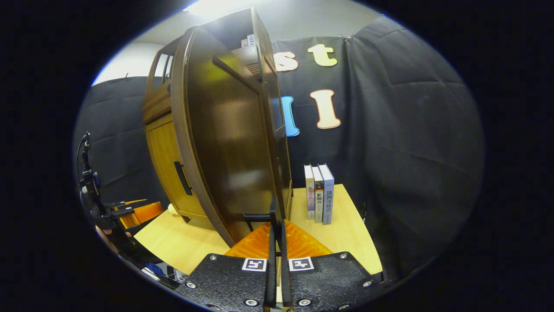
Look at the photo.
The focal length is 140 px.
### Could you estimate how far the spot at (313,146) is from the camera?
33.1 inches

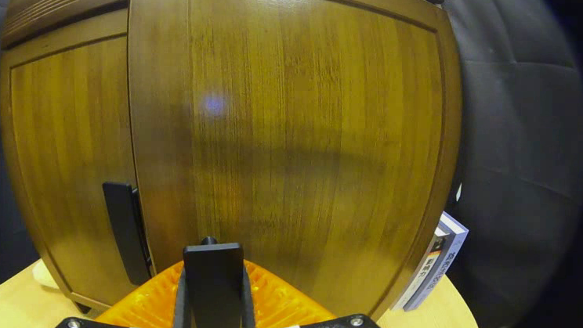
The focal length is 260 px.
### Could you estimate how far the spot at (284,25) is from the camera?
4.5 inches

